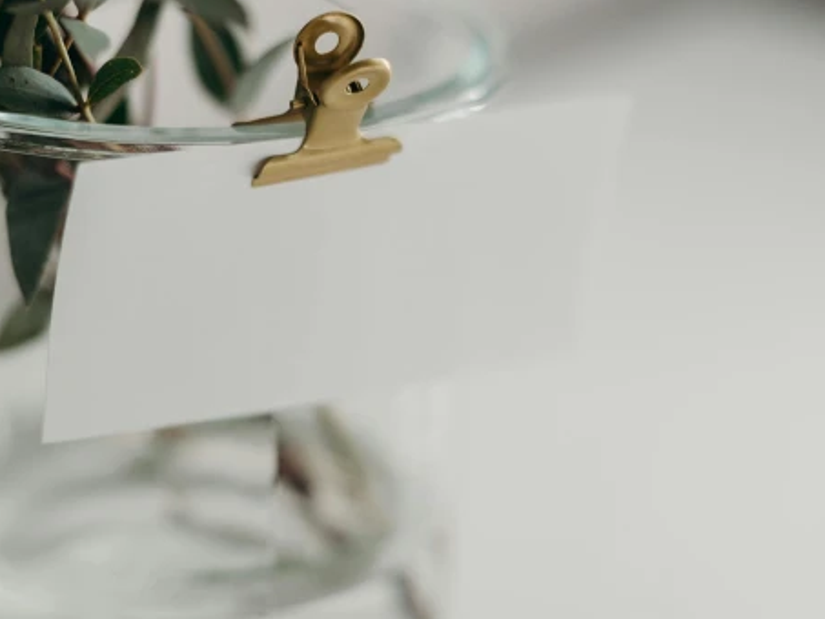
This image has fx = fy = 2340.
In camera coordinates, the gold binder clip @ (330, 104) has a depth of 14.5 in.
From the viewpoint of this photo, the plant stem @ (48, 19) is 14.9 in away.
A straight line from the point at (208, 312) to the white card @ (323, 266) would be 0.8 in long.
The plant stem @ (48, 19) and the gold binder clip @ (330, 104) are 1.9 in apart.
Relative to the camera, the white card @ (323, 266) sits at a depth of 15.2 in.
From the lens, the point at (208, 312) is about 15.0 in away.
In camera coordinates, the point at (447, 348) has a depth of 16.0 in.
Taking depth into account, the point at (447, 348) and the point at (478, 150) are 1.5 in apart.
